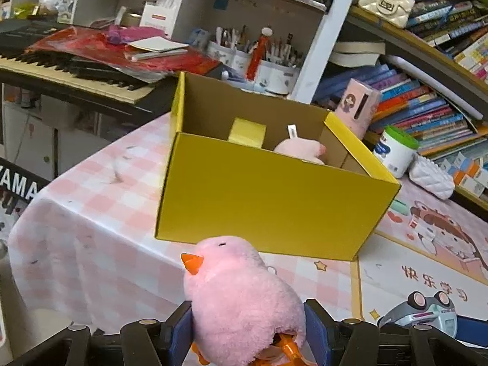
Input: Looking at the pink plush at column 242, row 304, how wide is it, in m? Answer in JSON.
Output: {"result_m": 0.043}
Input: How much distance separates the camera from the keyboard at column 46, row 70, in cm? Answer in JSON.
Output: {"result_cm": 56.9}
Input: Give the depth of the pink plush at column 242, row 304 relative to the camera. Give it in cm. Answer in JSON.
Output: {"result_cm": 12.7}
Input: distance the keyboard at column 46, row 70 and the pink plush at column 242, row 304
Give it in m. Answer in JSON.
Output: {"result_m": 0.753}
